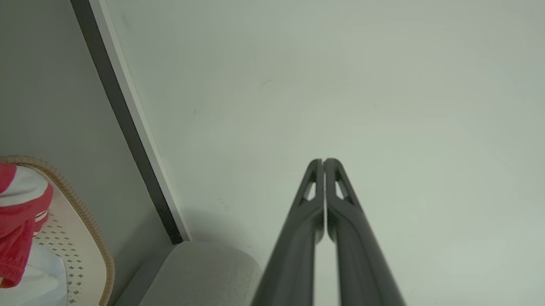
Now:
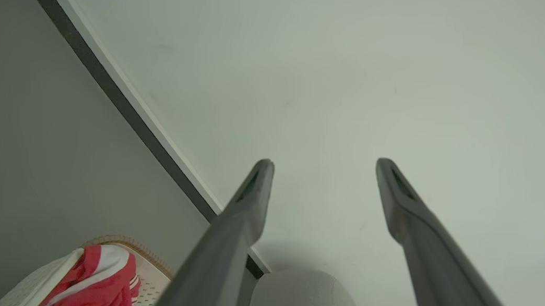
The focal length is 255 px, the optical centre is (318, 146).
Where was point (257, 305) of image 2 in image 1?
[168, 272]
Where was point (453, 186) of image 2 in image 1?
[391, 208]
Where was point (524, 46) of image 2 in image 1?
[491, 107]
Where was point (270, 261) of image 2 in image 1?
[192, 229]
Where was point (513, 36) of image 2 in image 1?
[486, 95]
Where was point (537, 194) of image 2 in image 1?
[455, 234]
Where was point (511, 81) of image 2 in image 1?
[470, 132]
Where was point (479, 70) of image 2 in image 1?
[448, 114]
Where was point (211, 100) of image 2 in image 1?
[189, 48]
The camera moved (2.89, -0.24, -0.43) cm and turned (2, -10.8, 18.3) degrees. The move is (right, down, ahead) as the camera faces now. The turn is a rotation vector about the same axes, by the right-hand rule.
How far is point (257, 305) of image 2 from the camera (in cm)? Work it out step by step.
Match in image 1: (168, 272)
Lens distortion: small
Corrected for the turn = (168, 272) rotated by (-2, 10.8, -18.3) degrees = (268, 305)
Parallax in x = 268 - 257 = 11 px
Pixels from centre = 268 - 318 = -50 px
Depth = (focal length * move right - pixels from centre * move ahead) / parallax = (255 * 2.89 - (-50) * (-0.43)) / 11 = (736.95 - 21.5) / 11 = 715.45 / 11 = 65.0 cm
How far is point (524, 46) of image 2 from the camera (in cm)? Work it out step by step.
Match in image 1: (491, 107)
Lens distortion: too large to triangulate
Estimated depth: about 49.9 cm
